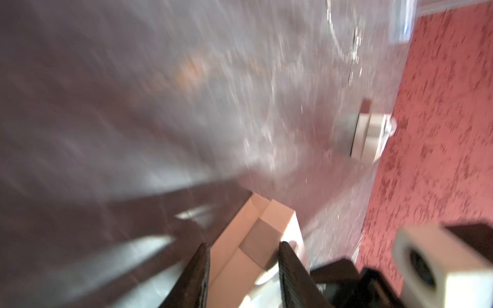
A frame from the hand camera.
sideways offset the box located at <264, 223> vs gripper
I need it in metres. 0.012 metres to the right
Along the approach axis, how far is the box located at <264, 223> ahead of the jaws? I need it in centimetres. 1.7 centimetres
